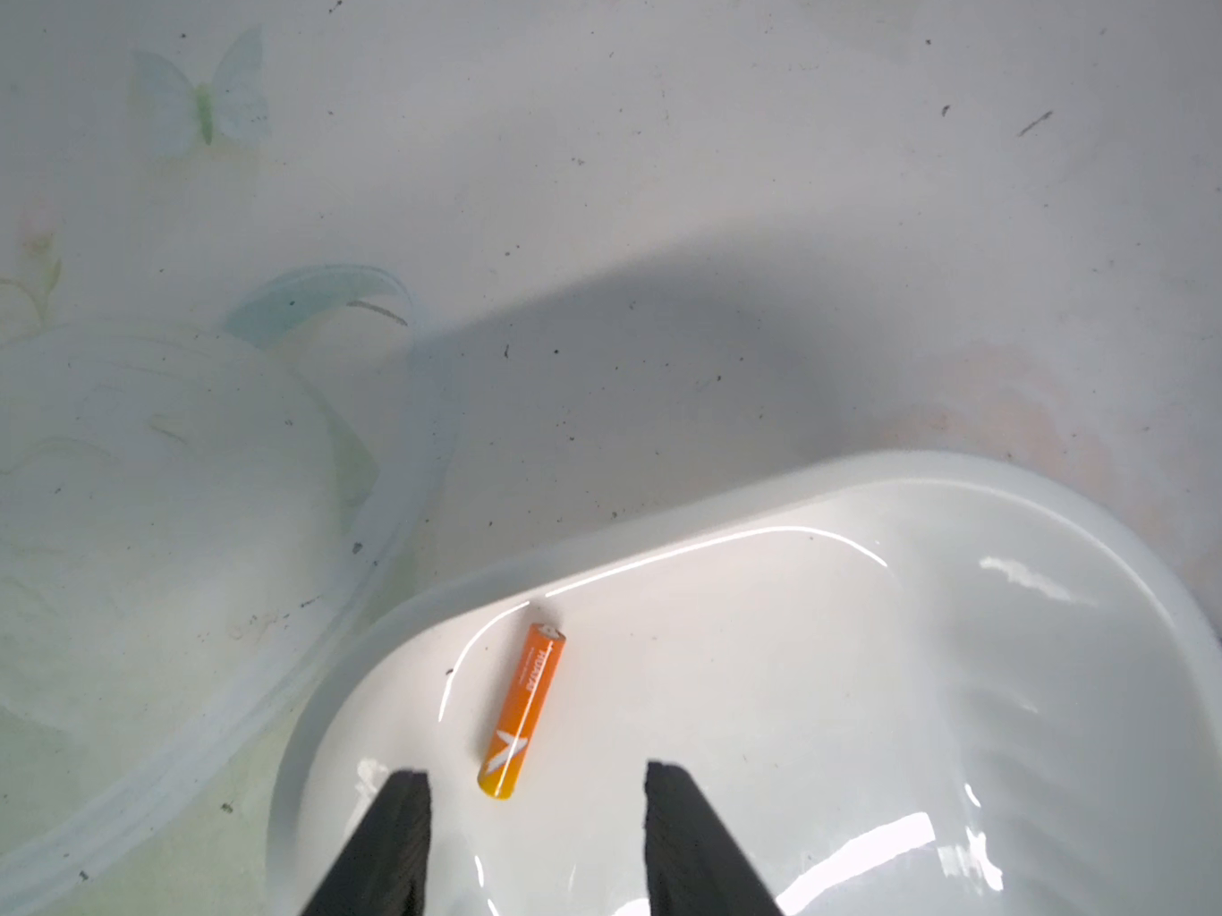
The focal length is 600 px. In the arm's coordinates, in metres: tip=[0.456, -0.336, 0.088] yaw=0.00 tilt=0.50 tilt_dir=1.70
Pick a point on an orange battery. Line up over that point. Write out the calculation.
Orange battery: at (521, 705)
Where the gripper would land: (558, 633)
Offset right in the image ≈ -0.010 m
Offset up in the image ≈ -0.018 m
Image right, in the arm's axes = (cos(yaw), sin(yaw)) = (cos(0.00), sin(0.00)) = (1.000, 0.000)
Image up, in the arm's axes = (-sin(yaw), cos(yaw)) = (0.000, 1.000)
Move = offset right × image right + offset up × image up = -0.010 × (1.000, 0.000) + (-0.018) × (0.000, 1.000) = (-0.010, -0.018) m
Target = tip + move = (0.456, -0.336) + (-0.010, -0.018) = (0.446, -0.354) m
Length of the move = √((-0.010)² + (-0.018)²) = 0.021 m
Lined up to begin with (within 0.02 m)? 0.021 ≥ 0.02, so no
